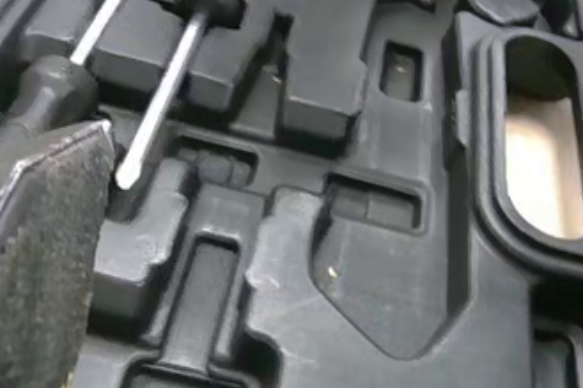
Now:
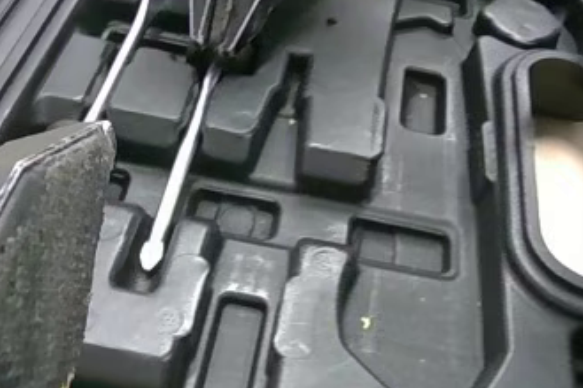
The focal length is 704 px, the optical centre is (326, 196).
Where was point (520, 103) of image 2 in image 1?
[494, 75]
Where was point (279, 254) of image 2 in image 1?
[255, 200]
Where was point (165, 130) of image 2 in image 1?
[150, 74]
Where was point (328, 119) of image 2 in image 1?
[309, 79]
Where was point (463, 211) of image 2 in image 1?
[435, 174]
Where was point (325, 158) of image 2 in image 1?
[305, 112]
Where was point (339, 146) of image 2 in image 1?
[319, 101]
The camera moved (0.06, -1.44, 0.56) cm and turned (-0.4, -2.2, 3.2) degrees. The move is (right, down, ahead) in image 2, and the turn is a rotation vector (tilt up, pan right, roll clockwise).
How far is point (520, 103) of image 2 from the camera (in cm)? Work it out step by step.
Match in image 1: (494, 75)
Lens distortion: small
With the camera's turn undone = (494, 75) rotated by (0.4, 2.2, -3.2) degrees = (516, 59)
Parallax in y = 59 - 103 = -44 px
Pixels from centre = 59 - 196 = -137 px
Depth = (focal length * move down - pixels from centre * move ahead) / parallax = (704 * (-1.44) - (-137) * 0.56) / (-44) = (-1013.76 - (-76.72)) / (-44) = -937.04 / (-44) = 21.3 cm
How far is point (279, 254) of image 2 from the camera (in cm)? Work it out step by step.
Match in image 1: (255, 200)
Lens distortion: small
With the camera's turn undone = (255, 200) rotated by (0.4, 2.2, -3.2) degrees = (282, 198)
Parallax in y = 198 - 254 = -56 px
Pixels from centre = 198 - 196 = 2 px
Depth = (focal length * move down - pixels from centre * move ahead) / parallax = (704 * (-1.44) - 2 * 0.56) / (-56) = (-1013.76 - 1.12) / (-56) = -1014.88 / (-56) = 18.1 cm
